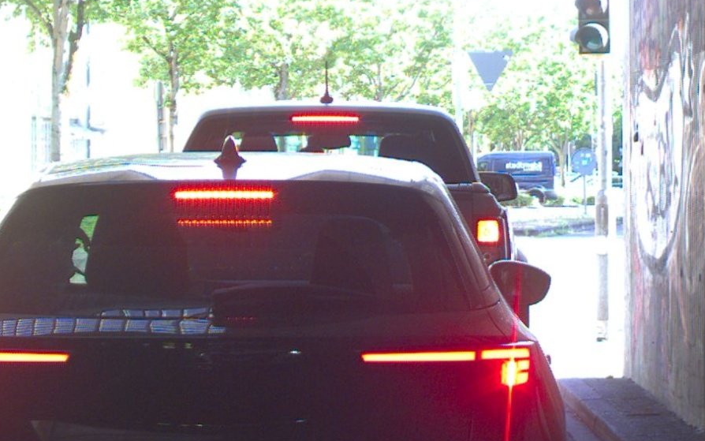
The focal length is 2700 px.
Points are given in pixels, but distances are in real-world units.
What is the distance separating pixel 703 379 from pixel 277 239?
8.53 metres

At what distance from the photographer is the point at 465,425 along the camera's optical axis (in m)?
6.43

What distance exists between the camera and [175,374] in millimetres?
6421

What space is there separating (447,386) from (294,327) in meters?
0.39

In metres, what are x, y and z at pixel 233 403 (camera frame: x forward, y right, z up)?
(6.44, -0.28, -0.43)

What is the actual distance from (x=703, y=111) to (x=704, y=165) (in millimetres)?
361

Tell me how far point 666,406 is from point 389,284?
31.1 feet

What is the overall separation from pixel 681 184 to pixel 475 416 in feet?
32.0

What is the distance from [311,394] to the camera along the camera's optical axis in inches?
255

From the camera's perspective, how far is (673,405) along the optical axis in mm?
15963

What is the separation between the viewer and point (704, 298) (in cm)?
1496

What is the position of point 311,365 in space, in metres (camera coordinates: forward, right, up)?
(6.43, -0.10, -0.34)

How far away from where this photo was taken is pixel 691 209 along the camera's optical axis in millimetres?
15507

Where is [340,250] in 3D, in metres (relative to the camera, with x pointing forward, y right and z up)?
(6.67, -0.03, -0.07)

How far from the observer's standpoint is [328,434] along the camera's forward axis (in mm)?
6411

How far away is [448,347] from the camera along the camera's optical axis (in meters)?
6.50

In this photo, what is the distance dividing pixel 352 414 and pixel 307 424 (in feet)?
0.37

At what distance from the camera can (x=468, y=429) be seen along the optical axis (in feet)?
21.7
